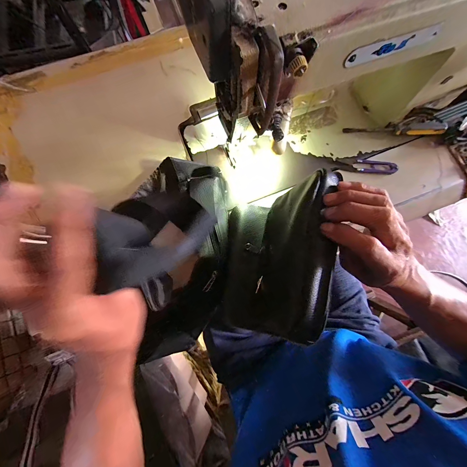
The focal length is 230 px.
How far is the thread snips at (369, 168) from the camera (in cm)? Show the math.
Endpoints: (335, 164), (398, 169)
Actual size ≈ 10.8 cm
Size in pixels = √((398 - 335)² + (169 - 164)²) = 63 px
Depth = focal length · actual size / size in pixels = 230 · 10.8 / 63 = 39.4 cm
